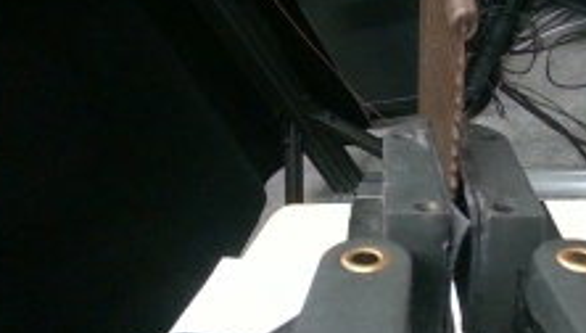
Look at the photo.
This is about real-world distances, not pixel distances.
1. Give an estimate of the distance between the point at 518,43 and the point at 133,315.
141.4 cm
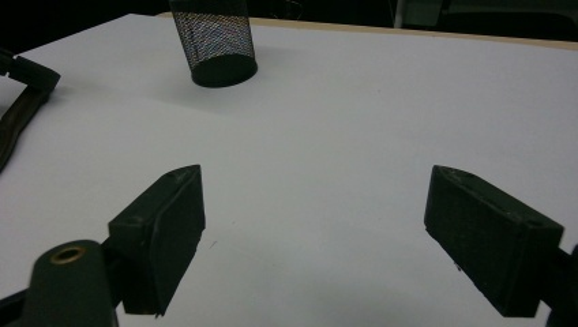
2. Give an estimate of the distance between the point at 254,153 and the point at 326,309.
13.9 cm
